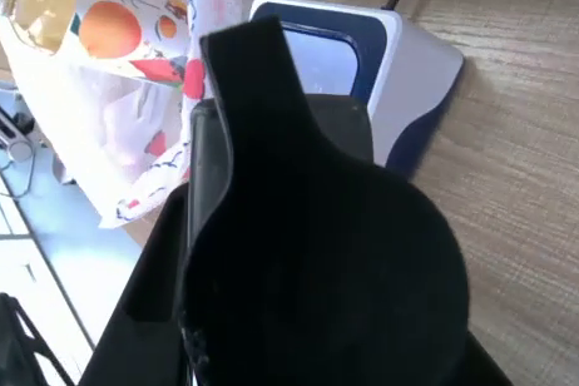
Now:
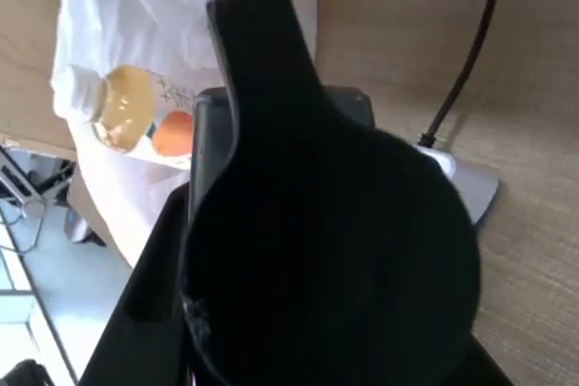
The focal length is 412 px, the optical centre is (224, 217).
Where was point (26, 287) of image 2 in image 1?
[24, 231]
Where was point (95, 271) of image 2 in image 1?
[86, 212]
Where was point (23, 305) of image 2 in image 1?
[22, 248]
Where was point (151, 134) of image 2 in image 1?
[76, 29]
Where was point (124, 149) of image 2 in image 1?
[50, 50]
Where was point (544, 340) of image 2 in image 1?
[502, 237]
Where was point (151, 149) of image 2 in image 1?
[80, 50]
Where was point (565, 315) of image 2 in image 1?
[527, 208]
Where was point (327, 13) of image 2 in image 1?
out of view
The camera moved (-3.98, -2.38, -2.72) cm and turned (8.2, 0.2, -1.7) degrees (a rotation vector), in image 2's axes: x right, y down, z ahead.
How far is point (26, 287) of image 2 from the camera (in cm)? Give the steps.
In image 1: (24, 231)
Lens distortion: small
With the camera's turn undone = (24, 231) rotated by (-8.2, -0.2, 1.7) degrees = (18, 285)
Shift in x = 18 - 26 = -8 px, too small to triangulate
Estimated depth ≈ 263.1 cm
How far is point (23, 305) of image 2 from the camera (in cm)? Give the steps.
In image 1: (22, 248)
Lens distortion: small
With the camera's turn undone = (22, 248) rotated by (-8.2, -0.2, 1.7) degrees = (14, 302)
Shift in x = 14 - 23 = -9 px, too small to triangulate
Estimated depth ≈ 254.1 cm
